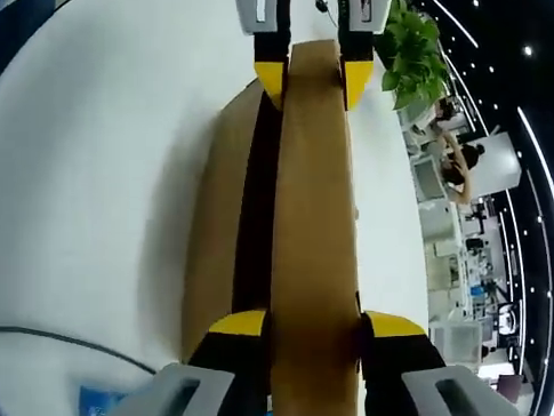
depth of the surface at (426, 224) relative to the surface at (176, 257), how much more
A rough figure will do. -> Around 2.5 meters, I think.
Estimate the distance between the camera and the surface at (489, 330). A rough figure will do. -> 1.8 meters.
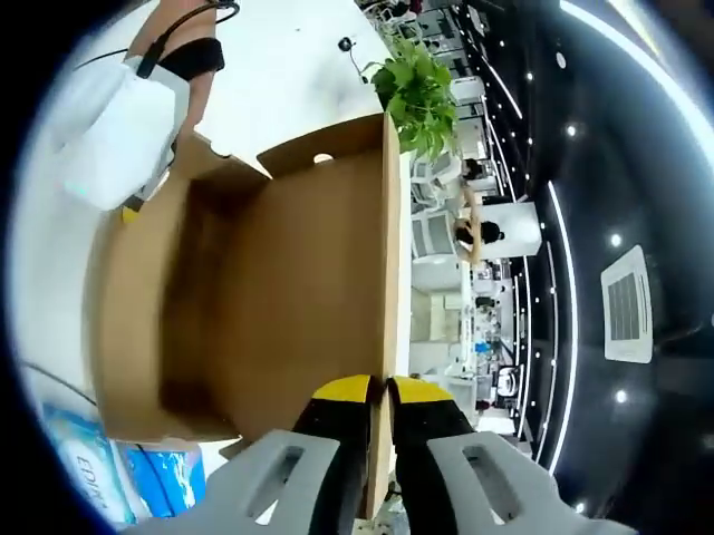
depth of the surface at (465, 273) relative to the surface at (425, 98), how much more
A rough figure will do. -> Around 2.6 meters, I think.
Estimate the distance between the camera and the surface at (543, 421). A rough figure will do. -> 3.3 meters.
